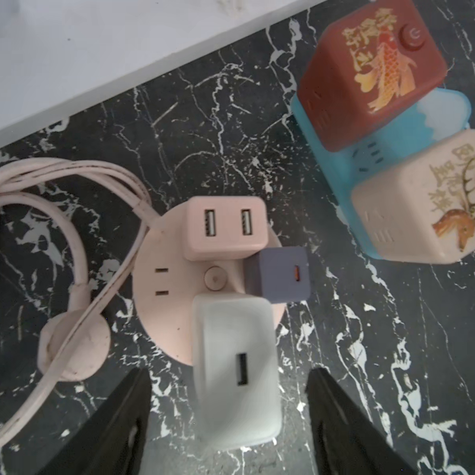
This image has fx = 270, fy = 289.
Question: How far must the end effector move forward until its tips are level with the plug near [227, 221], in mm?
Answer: About 49 mm.

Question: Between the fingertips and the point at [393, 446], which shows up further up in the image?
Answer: The fingertips.

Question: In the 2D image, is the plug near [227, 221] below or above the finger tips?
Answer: Above.

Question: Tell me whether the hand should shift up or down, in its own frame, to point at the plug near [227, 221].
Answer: Up.

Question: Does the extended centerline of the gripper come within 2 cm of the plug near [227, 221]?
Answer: No.

